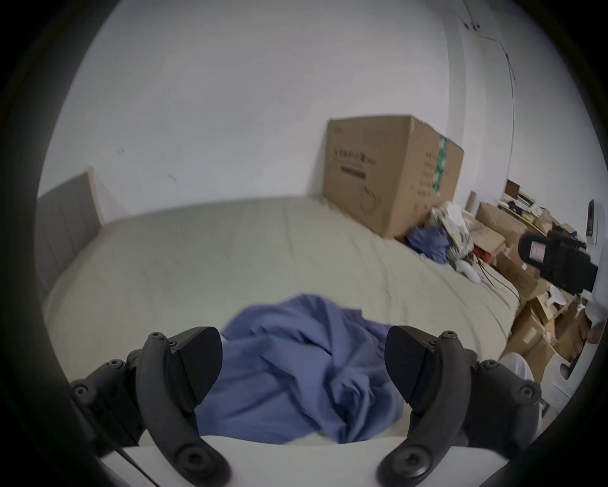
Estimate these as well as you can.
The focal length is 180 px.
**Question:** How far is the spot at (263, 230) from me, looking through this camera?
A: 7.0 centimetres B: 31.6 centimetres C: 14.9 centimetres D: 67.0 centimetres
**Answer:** D

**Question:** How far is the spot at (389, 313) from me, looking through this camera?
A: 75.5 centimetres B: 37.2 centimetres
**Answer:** B

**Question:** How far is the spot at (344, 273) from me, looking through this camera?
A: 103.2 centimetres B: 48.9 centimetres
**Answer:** B

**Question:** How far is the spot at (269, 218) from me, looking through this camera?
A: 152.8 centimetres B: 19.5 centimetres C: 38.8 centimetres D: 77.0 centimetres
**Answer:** D

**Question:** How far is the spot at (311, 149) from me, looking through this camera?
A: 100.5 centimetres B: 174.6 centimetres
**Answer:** A

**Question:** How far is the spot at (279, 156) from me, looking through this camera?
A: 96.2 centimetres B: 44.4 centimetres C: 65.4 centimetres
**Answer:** A

